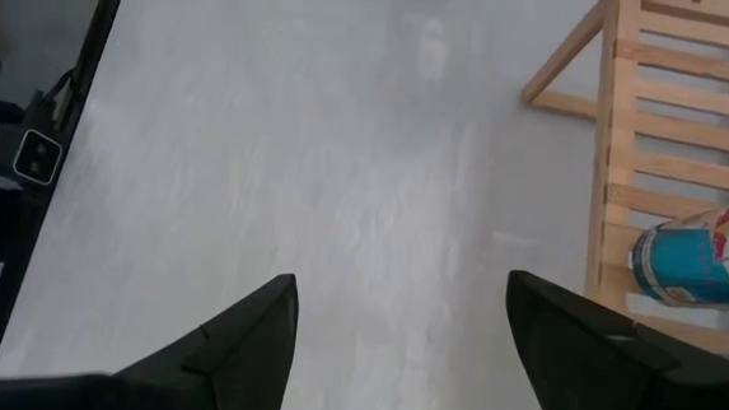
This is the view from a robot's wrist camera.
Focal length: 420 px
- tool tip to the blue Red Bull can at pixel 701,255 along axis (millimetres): 90
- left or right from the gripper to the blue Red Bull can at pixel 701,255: right
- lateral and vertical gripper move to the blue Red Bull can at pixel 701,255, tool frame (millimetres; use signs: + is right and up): [157, -27]
